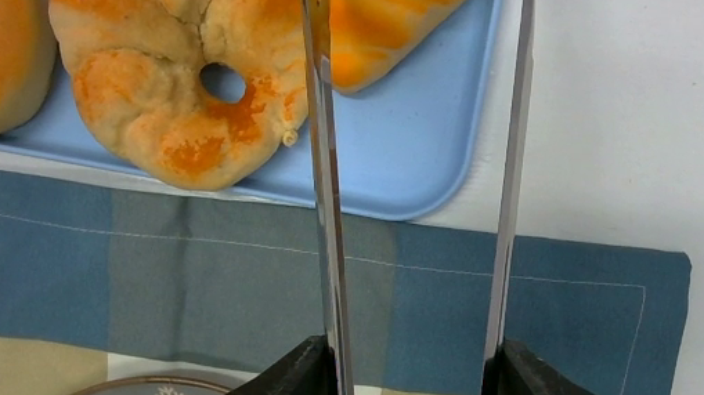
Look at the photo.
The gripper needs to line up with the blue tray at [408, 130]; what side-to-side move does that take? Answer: Left by 0.1 inches
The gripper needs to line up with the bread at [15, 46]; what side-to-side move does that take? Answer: Left by 6.7 inches
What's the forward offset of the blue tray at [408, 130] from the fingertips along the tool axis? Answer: ~5.3 inches
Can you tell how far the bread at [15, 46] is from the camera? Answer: ~9.1 inches
